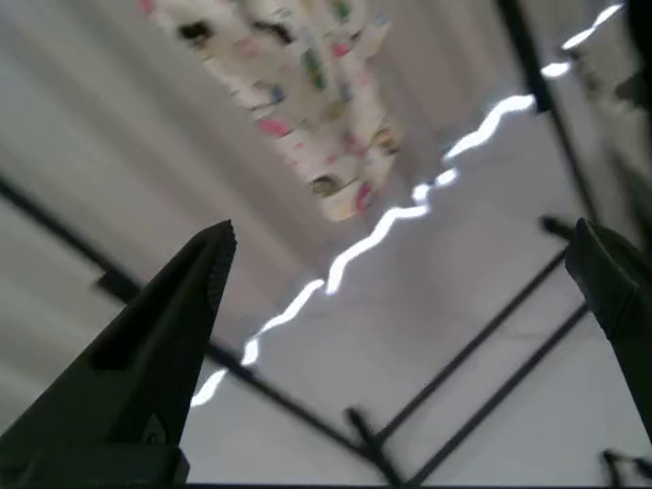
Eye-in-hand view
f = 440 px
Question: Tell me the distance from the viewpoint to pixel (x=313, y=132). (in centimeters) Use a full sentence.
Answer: From the viewpoint of this photo, pixel (x=313, y=132) is 54 cm away.

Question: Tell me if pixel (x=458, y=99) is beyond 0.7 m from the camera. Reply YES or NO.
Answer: YES.

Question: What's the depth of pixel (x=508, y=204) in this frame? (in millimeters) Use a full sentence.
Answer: The depth of pixel (x=508, y=204) is 1257 mm.

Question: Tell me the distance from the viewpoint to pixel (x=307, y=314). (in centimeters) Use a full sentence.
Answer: The distance from the camera to pixel (x=307, y=314) is 146 cm.

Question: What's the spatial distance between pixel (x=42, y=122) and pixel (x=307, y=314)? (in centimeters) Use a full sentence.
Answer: Pixel (x=42, y=122) and pixel (x=307, y=314) are 87 cm apart.

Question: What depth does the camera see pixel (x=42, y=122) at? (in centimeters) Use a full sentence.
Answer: The camera is separated from pixel (x=42, y=122) by 107 cm.

